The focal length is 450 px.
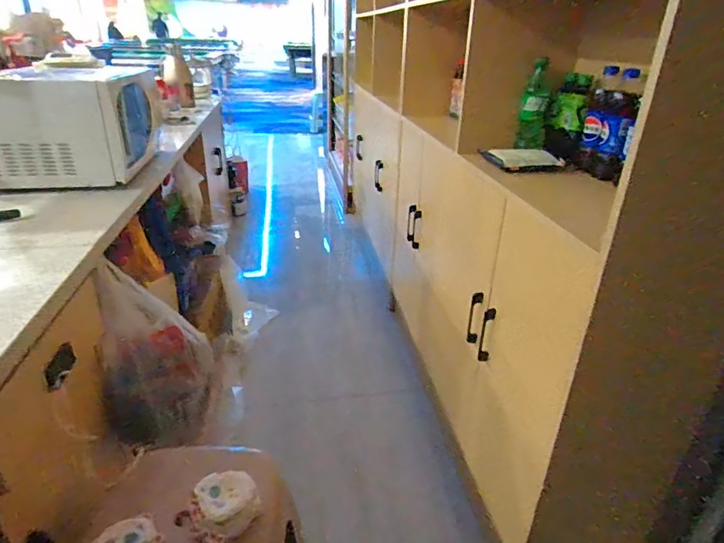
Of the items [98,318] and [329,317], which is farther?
[329,317]

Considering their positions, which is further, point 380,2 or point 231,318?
point 380,2

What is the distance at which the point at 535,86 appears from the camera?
1059 mm

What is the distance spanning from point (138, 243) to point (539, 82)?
1056mm

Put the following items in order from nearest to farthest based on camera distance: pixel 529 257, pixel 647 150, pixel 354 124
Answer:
pixel 647 150
pixel 529 257
pixel 354 124

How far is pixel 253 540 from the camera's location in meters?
0.747

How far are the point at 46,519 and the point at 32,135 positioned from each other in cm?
81.7

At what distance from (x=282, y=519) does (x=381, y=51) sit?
2.009 metres

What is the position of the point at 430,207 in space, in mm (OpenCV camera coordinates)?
(220, -207, 1443)

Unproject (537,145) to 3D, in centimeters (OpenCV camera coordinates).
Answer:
(45.0, -32.3, 113.8)

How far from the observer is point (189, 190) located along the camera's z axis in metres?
1.735

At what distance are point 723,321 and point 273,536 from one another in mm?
722

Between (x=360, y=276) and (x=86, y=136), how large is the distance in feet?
6.715

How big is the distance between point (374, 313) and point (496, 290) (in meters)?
1.429

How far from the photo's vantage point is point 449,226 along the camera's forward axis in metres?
1.296

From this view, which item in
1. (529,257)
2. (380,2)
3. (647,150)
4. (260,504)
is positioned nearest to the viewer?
(647,150)

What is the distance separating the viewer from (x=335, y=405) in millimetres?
1789

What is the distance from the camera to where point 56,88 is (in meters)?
0.989

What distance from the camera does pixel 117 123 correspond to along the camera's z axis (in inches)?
41.07

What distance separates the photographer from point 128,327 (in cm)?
98.9

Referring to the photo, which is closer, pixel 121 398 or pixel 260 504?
pixel 260 504

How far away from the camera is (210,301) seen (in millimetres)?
1682

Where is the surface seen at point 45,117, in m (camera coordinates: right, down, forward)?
(-0.723, -0.352, 1.018)
